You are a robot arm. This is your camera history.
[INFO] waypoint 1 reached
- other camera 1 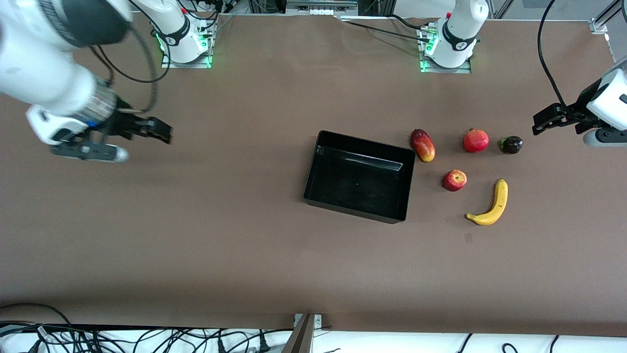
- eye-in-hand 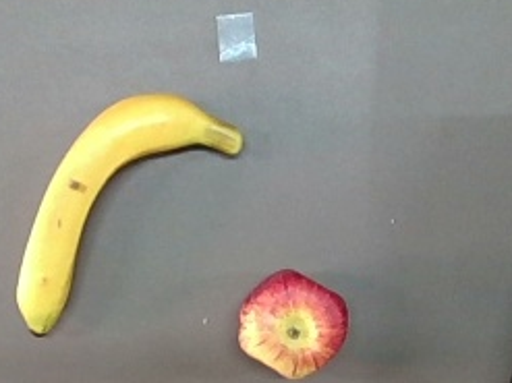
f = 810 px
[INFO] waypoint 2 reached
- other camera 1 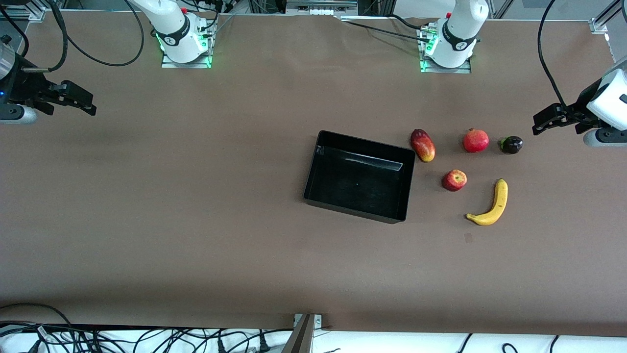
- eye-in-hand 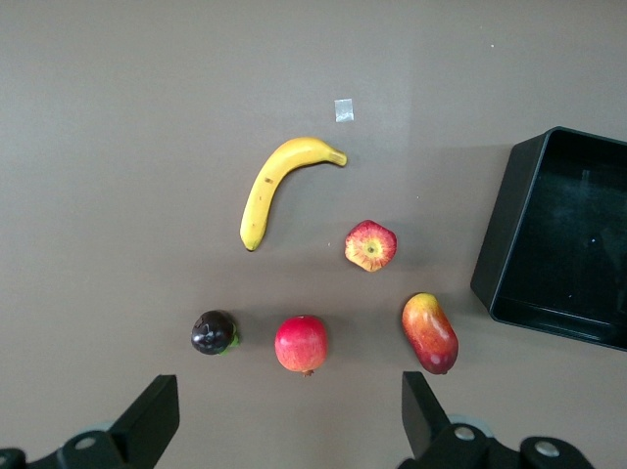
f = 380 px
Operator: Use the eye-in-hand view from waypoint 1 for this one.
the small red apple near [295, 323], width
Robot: Around 0.065 metres
